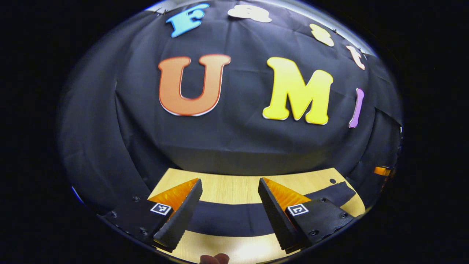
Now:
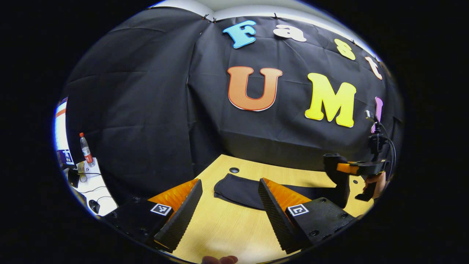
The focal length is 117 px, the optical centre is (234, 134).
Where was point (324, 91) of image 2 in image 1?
[290, 81]
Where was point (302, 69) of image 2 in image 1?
[259, 53]
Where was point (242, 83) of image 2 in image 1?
[175, 80]
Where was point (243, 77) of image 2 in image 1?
[176, 71]
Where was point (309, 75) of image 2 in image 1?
[269, 60]
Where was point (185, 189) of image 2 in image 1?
on the gripper
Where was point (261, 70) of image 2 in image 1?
[201, 59]
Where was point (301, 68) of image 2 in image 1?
[258, 51]
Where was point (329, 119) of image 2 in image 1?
[297, 117]
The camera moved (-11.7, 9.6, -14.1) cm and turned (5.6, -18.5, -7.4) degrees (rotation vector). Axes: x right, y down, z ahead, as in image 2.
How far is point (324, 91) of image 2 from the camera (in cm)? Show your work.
In image 1: (290, 81)
Lens distortion: too large to triangulate
Depth by eye ≈ 45.8 cm
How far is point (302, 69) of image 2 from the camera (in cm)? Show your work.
In image 1: (259, 53)
Lens distortion: too large to triangulate
Depth by eye ≈ 47.8 cm
